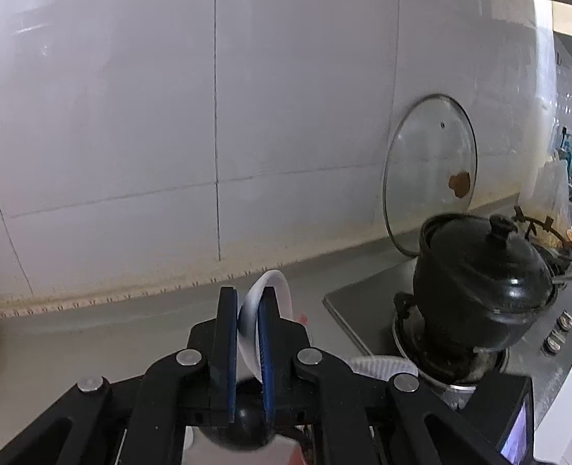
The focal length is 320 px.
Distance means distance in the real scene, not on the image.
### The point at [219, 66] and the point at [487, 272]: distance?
15 inches

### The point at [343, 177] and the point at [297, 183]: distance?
3 inches

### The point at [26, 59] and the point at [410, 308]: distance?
24 inches

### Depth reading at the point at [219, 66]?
13 inches

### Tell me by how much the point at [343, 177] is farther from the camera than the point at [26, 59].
11 inches

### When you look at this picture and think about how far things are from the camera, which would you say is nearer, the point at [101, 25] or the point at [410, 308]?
The point at [101, 25]

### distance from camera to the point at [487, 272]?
12 inches

